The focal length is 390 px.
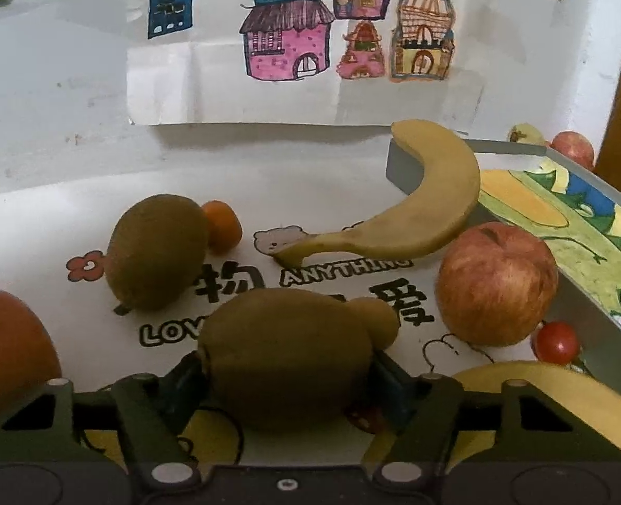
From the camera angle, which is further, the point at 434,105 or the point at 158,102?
the point at 434,105

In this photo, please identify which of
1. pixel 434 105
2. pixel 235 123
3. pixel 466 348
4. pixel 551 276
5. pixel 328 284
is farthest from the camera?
pixel 434 105

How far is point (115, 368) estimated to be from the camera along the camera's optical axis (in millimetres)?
156

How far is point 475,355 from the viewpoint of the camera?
0.604 feet

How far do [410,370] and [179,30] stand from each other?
0.957ft

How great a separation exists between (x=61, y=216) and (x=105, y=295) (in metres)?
0.105

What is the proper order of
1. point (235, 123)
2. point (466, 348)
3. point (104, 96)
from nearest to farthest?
point (466, 348), point (104, 96), point (235, 123)

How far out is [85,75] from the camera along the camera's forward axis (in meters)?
0.255

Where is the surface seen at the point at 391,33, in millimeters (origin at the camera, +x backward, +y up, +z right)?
(-318, 204, 78)

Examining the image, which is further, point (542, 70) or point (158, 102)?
point (542, 70)

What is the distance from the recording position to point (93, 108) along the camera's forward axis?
10.75 inches

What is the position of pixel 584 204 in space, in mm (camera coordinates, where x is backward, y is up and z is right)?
(-365, 57, 315)

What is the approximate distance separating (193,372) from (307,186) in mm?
228

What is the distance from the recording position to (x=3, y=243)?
0.715ft

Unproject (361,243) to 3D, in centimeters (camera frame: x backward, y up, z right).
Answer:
(-21.0, 0.5, 2.7)

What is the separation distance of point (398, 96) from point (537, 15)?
243 mm

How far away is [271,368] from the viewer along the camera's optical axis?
4.43 inches

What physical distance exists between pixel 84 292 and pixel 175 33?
0.696 feet

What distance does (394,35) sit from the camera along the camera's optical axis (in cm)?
32.1

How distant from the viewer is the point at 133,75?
0.879 ft

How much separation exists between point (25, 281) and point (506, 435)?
248 millimetres

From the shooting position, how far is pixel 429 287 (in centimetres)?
22.6

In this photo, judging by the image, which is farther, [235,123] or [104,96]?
[235,123]
